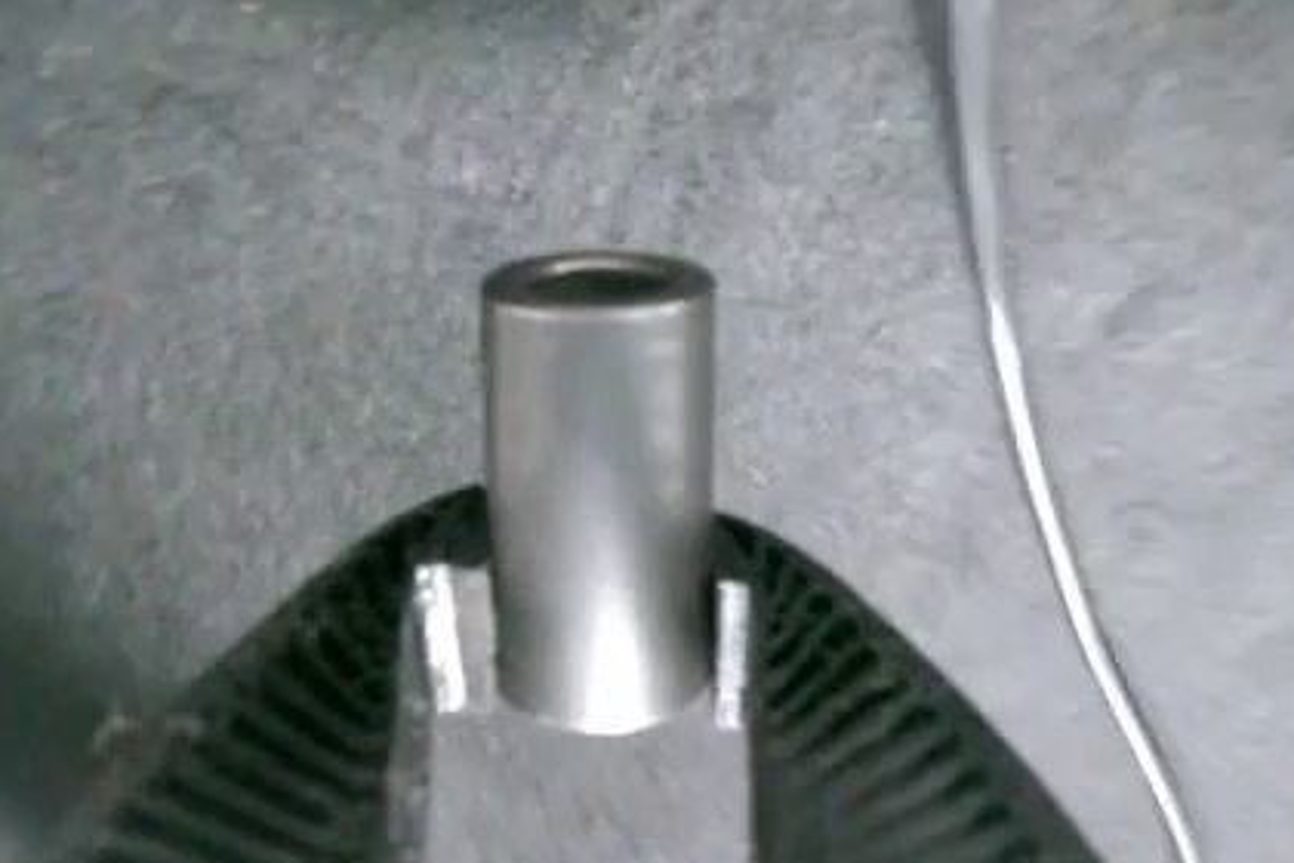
The photo places the upright grey sleeve at a depth of 4 in.
